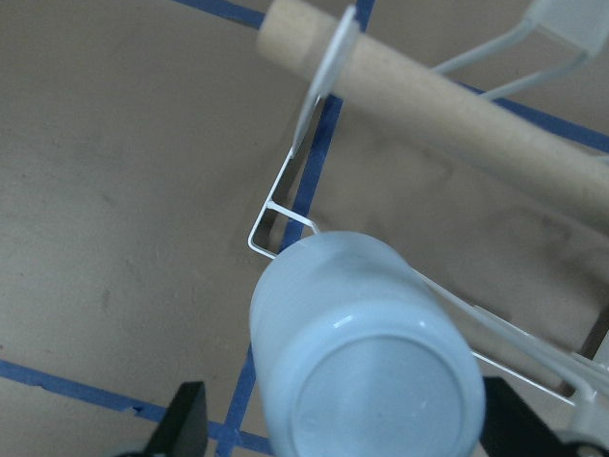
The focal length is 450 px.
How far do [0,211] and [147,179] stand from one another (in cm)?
8.7

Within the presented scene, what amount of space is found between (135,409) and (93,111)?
0.583ft

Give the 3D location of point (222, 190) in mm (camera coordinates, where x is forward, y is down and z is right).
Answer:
(263, -23, -48)

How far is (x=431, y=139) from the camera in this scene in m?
0.10

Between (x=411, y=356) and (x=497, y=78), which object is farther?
(x=497, y=78)

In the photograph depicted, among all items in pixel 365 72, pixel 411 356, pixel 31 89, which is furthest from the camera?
pixel 31 89

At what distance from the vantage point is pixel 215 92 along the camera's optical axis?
260 mm

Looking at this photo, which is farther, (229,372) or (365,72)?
(229,372)

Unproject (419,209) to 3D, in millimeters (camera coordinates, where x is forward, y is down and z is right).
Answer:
(269, -12, 69)

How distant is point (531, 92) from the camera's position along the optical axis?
10.53 inches

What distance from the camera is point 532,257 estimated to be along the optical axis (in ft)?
0.90

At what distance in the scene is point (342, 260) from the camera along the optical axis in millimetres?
144

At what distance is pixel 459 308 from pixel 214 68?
20.4 cm

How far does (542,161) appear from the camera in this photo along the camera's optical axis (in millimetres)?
93

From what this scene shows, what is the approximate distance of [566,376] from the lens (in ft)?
0.91

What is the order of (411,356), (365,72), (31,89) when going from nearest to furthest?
(365,72) → (411,356) → (31,89)

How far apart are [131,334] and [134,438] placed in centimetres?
6.4

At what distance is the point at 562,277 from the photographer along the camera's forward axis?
0.28 m

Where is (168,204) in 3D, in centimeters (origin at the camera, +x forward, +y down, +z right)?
(26.2, -1.4, -7.9)

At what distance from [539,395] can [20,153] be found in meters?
0.34

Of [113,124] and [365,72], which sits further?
[113,124]

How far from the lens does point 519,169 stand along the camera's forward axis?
9.4 centimetres

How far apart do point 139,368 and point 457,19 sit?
0.919ft
